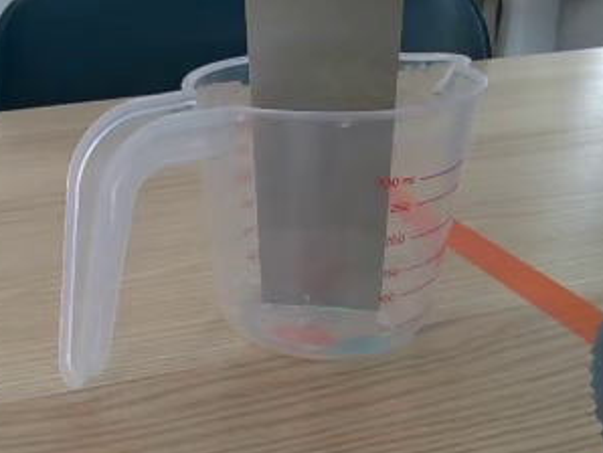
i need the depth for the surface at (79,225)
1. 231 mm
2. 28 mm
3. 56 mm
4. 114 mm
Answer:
1
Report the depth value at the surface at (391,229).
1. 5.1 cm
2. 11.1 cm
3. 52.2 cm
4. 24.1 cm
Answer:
4
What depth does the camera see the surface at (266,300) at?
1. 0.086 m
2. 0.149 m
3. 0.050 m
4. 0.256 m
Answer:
4
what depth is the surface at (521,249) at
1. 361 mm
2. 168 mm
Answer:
1
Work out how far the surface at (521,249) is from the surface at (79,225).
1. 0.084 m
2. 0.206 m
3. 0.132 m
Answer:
2
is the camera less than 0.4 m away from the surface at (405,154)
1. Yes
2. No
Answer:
1
